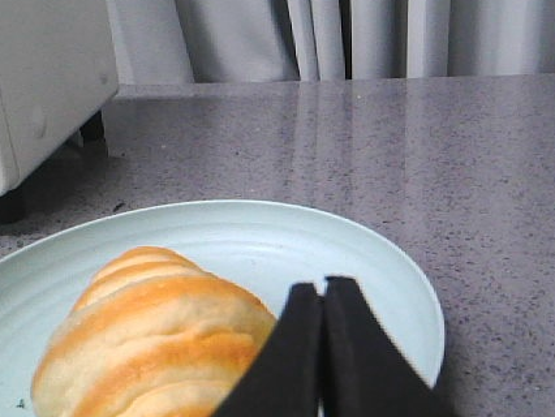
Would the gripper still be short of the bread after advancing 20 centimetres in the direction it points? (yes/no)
No.
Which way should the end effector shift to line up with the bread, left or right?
Left.
